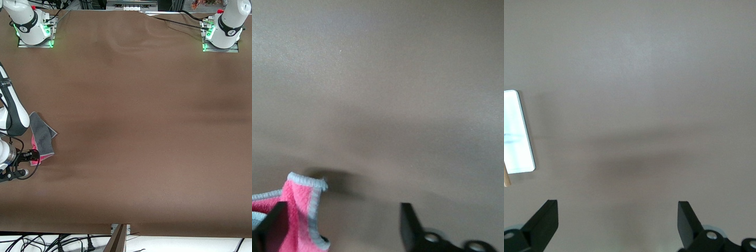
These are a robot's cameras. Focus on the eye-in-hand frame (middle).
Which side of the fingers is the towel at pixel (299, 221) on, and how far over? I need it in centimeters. left 3.2
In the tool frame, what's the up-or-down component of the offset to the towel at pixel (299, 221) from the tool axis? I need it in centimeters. down 0.3
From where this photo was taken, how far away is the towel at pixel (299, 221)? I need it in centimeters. 15.4
